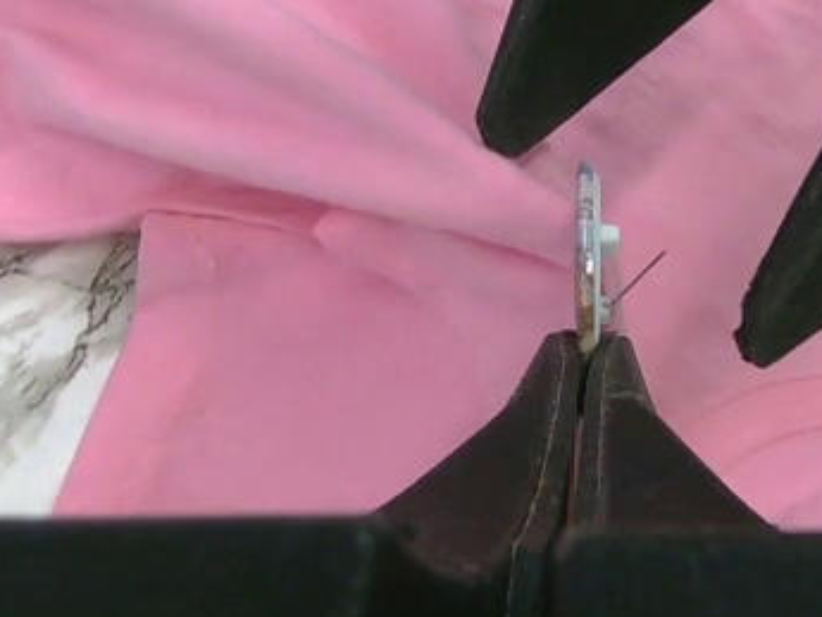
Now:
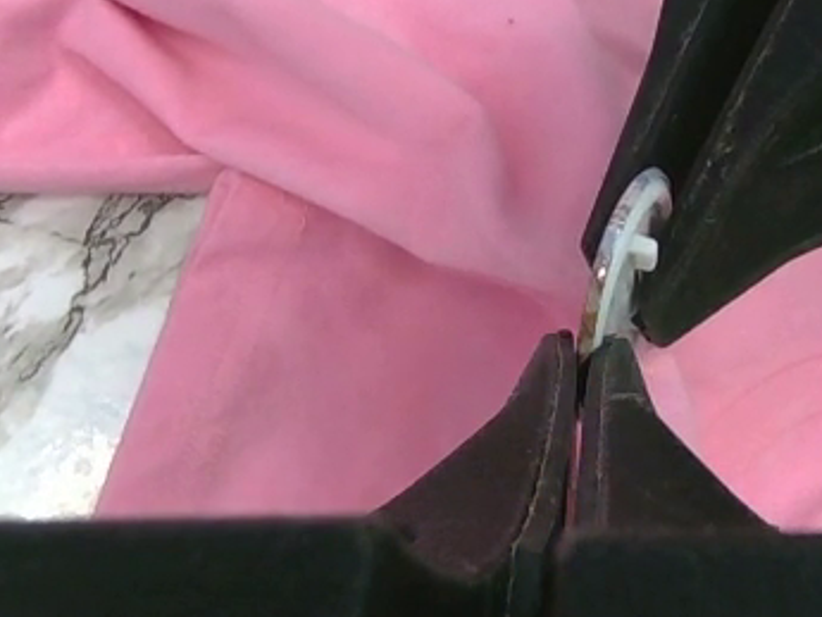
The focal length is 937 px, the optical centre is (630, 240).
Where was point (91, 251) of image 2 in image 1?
[96, 297]
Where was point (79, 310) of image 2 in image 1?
[83, 348]
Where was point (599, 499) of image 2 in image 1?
on the gripper
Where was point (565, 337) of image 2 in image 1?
on the gripper
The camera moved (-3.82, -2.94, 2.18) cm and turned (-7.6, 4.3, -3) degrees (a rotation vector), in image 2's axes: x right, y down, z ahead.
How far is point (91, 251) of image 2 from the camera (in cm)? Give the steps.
In image 1: (96, 297)
Lens distortion: small
Corrected for the turn = (96, 297) rotated by (7.6, -4.3, 3) degrees = (-2, 141)
Parallax in y = 141 - 251 = -110 px
Pixels from centre = 141 - 240 = -99 px
Depth = (focal length * move down - pixels from centre * move ahead) / parallax = (937 * (-2.94) - (-99) * 2.18) / (-110) = (-2754.78 - (-215.82)) / (-110) = -2538.96 / (-110) = 23.1 cm
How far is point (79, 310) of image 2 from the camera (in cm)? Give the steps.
In image 1: (83, 348)
Lens distortion: small
Corrected for the turn = (83, 348) rotated by (7.6, -4.3, 3) degrees = (-15, 194)
Parallax in y = 194 - 310 = -116 px
Pixels from centre = 194 - 240 = -46 px
Depth = (focal length * move down - pixels from centre * move ahead) / parallax = (937 * (-2.94) - (-46) * 2.18) / (-116) = (-2754.78 - (-100.28)) / (-116) = -2654.5 / (-116) = 22.9 cm
